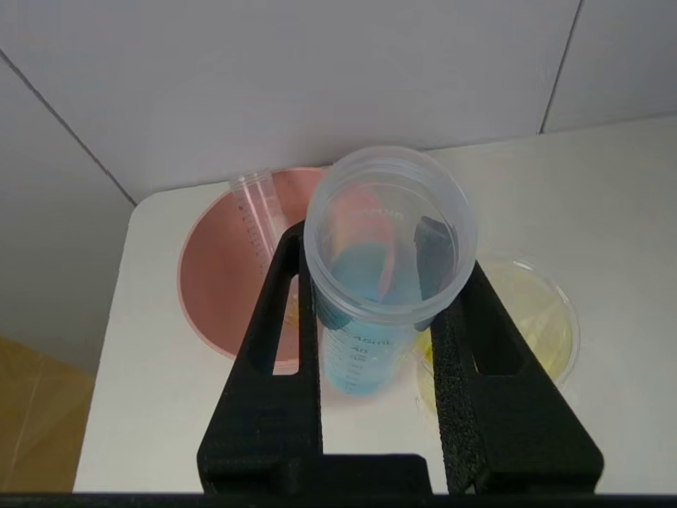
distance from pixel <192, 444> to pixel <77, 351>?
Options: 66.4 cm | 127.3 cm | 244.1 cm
66.4 cm
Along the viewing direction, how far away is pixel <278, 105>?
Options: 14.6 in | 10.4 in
14.6 in
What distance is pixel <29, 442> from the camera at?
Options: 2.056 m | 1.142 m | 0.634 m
1.142 m
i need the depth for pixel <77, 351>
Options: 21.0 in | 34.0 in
34.0 in
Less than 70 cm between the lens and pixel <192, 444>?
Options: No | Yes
Yes
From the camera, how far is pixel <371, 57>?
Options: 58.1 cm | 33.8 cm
33.8 cm
